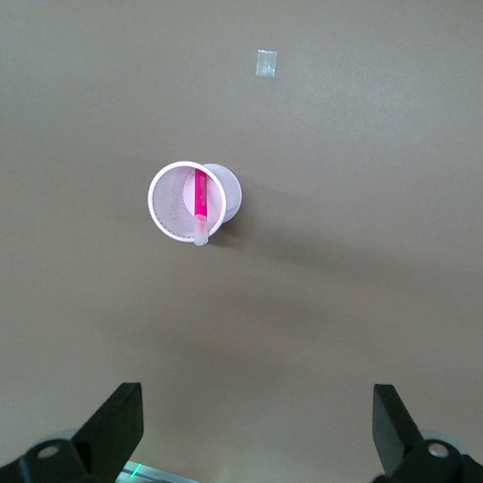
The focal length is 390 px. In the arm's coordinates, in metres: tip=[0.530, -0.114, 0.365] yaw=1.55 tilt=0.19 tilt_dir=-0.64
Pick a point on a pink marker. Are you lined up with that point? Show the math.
Pink marker: at (201, 235)
Going straight down, the gripper lands at: (306, 224)
Error right in the picture: about -0.109 m
Error up in the picture: about 0.009 m (measured in the arm's xy plane; from this camera angle, the point appears below the landing spot)
Picture right, in the arm's axes = (cos(yaw), sin(yaw)) = (cos(1.55), sin(1.55)) = (0.021, 1.000)
Picture up, in the arm's axes = (-sin(yaw), cos(yaw)) = (-1.000, 0.021)
Move = error right * picture right + error up * picture up = -0.109 * (0.021, 1.000) + 0.009 * (-1.000, 0.021) = (-0.011, -0.109) m
Target = tip + move = (0.530, -0.114) + (-0.011, -0.109) = (0.519, -0.223) m
Distance to move = sqrt((-0.011)^2 + (-0.109)^2) = 0.110 m
Lined up (within 0.02 m)? 0.110 >= 0.02, so no
